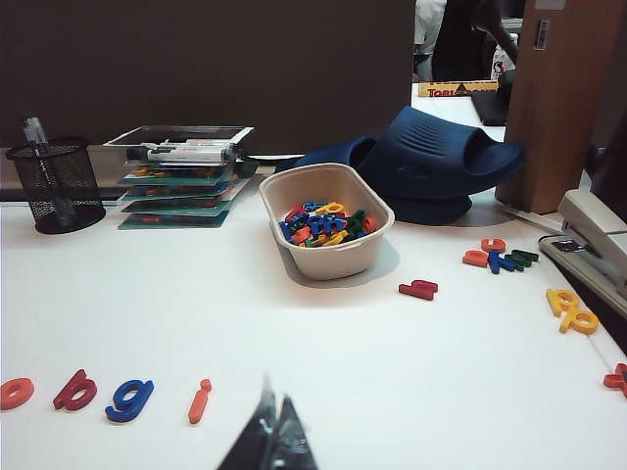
Depth-wise, the stapler located at (597,230) or pixel (444,417): which comes first? -> pixel (444,417)
How long would a straight line from the stapler located at (597,230) to pixel (171,139) be (cm)? A rough figure will do. -> 53
Estimate how far from the lens pixel (534,206) is. [cm] A rough figure will do. -> 52
What's the length of the vector from pixel (534,206) to pixel (463,390) (cm)? A rough figure will do. -> 30
Quick one: pixel (171,139) or pixel (40,315), which is farther out from the camera? -> pixel (171,139)
I'd like the distance from the camera to pixel (103,286). [cm] A rough figure will do. -> 44
What is the Euclidean distance between pixel (582,430) and pixel (40,315) (cm)? A rough figure will do. -> 43
